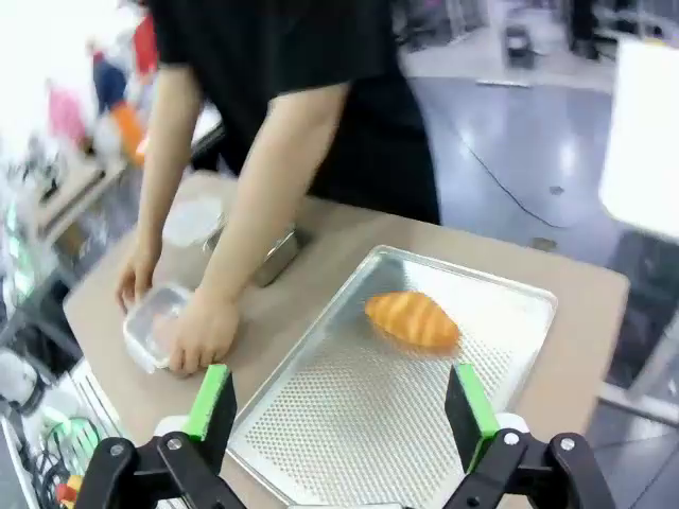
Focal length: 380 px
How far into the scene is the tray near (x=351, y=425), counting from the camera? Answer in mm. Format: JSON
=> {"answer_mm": 448}
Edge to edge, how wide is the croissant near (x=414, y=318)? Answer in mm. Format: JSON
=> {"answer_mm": 66}
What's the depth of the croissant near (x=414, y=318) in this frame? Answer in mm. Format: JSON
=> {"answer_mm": 478}
